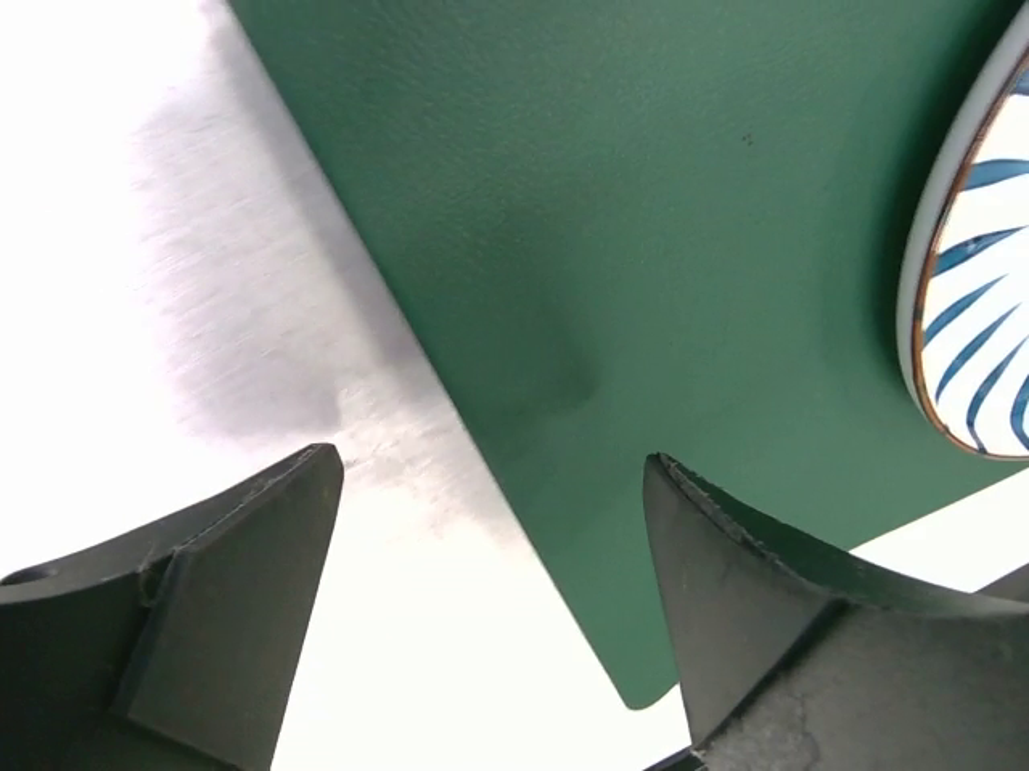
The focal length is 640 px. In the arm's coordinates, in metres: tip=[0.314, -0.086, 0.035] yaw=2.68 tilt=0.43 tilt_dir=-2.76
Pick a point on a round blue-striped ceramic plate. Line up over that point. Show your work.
Round blue-striped ceramic plate: pixel (962, 304)
Spot straight below the gripper: (471, 419)
Gap right in the picture ≈ 0.149 m
Gap up in the picture ≈ 0.015 m
Picture right, in the arm's axes = (cos(yaw), sin(yaw)) = (cos(2.68), sin(2.68)) = (-0.895, 0.445)
Picture up, in the arm's axes = (-sin(yaw), cos(yaw)) = (-0.445, -0.895)
Move = gap right × picture right + gap up × picture up = 0.149 × (-0.895, 0.445) + 0.015 × (-0.445, -0.895) = (-0.140, 0.053) m
Goal = tip + move = (0.314, -0.086) + (-0.140, 0.053) = (0.174, -0.033) m
Length of the move = √((-0.140)² + 0.053²) = 0.150 m
Lined up before the move (within 0.02 m)? 0.150 ≥ 0.02, so no
